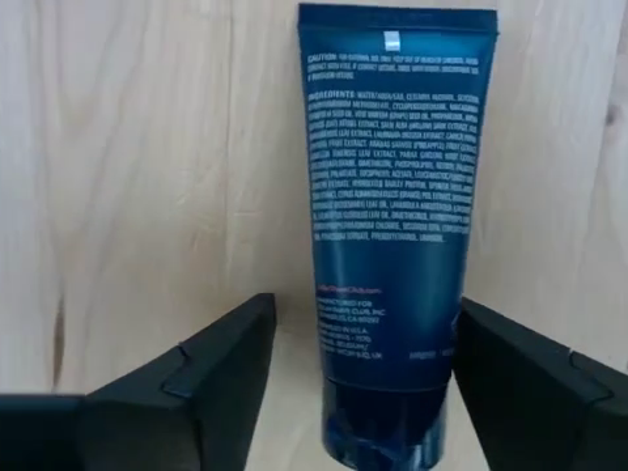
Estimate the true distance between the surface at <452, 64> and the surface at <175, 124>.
Going straight from the surface at <452, 64> to the surface at <175, 124> covers 6.3 centimeters.
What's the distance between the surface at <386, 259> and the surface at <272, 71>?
The real-world distance between the surface at <386, 259> and the surface at <272, 71> is approximately 5.2 centimeters.
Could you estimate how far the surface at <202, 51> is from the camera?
The range from the camera to the surface at <202, 51> is 9.8 centimeters.
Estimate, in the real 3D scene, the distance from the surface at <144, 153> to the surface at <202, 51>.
The segment joining the surface at <144, 153> and the surface at <202, 51> has a length of 2.7 centimeters.
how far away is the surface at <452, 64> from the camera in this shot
The z-distance from the camera to the surface at <452, 64> is 8.1 centimeters.
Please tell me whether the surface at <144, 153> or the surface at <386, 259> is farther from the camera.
Out of the surface at <144, 153> and the surface at <386, 259>, the one further from the camera is the surface at <144, 153>.
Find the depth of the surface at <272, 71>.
Seen from the camera, the surface at <272, 71> lies at a depth of 10.0 centimeters.
